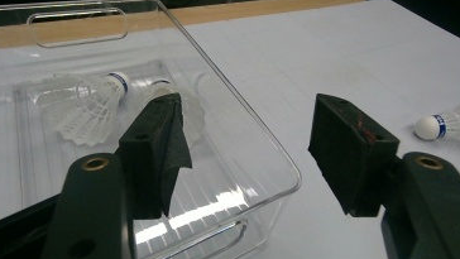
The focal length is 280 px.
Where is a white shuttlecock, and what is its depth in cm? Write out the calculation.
Pixel: (78, 99)
Edge pixels: (80, 76), (83, 143)
Apparent size = √((83 - 80)² + (143 - 76)²) = 67 px
Physical size ≈ 5.8 cm
Distance from the camera = focal length · physical size / apparent size = 280 · 5.8 / 67 = 24.2 cm
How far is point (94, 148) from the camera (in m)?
0.238
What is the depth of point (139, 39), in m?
0.368
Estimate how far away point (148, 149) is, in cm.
7.7
